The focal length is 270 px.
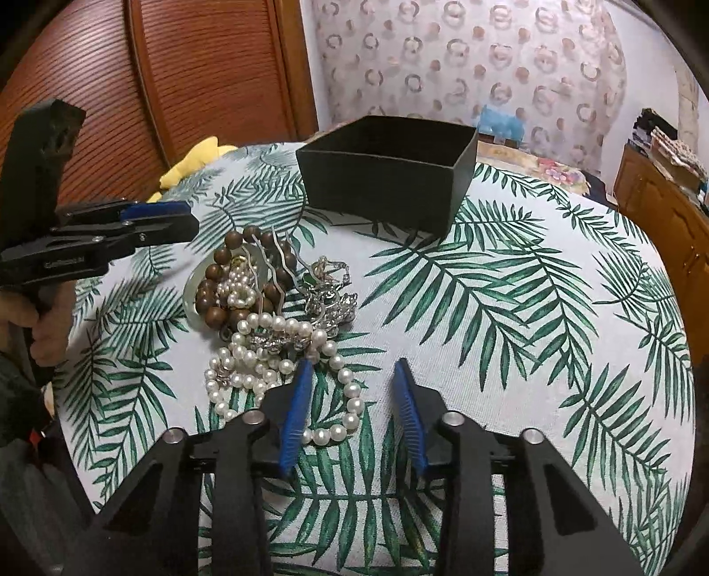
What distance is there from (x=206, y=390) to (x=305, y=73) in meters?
2.451

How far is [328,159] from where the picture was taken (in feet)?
0.614

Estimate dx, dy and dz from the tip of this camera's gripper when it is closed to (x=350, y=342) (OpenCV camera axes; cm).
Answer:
(-0.3, -1.4, 1.6)

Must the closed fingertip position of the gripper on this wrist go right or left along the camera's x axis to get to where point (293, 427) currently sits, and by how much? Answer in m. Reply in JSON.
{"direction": "left", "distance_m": 0.020}

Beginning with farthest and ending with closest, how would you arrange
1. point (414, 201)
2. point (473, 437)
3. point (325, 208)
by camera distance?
point (325, 208), point (414, 201), point (473, 437)

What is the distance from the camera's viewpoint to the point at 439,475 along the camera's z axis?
0.209ft

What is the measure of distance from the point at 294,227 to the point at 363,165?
0.079m

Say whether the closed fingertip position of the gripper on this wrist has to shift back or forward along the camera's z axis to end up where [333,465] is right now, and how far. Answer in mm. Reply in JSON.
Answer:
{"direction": "back", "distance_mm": 25}

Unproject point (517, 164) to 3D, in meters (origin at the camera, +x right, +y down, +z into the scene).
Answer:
(0.713, -0.584, 0.924)

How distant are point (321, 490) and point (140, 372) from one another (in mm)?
146

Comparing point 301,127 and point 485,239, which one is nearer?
point 485,239

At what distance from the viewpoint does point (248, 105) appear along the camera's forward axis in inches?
36.43

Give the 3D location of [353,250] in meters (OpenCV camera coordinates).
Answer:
(0.000, -0.035, 0.193)

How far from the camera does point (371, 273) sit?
17.6cm

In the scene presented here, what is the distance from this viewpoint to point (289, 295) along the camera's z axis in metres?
0.172

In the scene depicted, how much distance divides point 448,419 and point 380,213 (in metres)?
0.165

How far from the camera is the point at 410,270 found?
17.4 cm

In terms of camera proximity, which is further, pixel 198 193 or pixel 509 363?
pixel 198 193

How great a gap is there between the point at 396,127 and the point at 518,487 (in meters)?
0.311

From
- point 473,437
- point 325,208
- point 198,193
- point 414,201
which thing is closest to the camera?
point 473,437

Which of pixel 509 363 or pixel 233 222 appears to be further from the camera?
pixel 233 222

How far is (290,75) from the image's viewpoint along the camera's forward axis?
1.023 metres

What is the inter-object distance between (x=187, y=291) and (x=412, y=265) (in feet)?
0.540

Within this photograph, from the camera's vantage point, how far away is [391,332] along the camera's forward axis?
5.73 inches

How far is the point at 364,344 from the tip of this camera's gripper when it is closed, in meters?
0.019

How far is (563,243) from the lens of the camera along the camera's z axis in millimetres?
176

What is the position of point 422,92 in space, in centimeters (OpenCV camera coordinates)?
(50.2, -149.0, 150.8)
